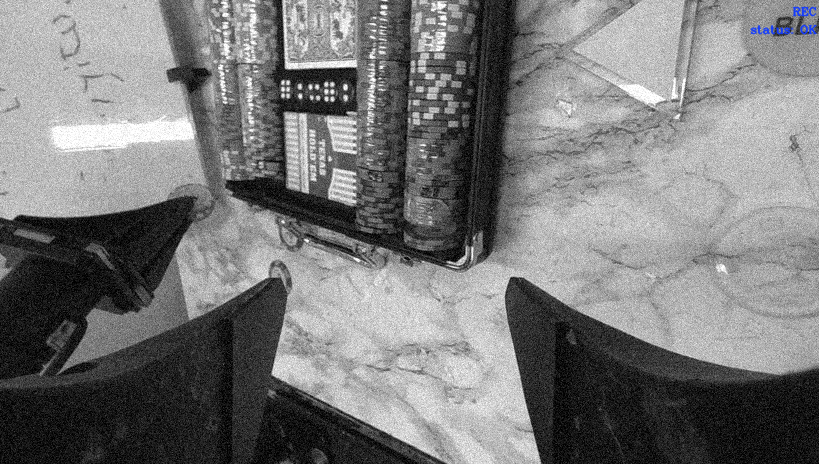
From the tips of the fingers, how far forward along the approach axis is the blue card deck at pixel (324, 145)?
About 18 cm.
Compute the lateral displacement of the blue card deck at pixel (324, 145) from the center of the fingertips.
Left 6 cm.
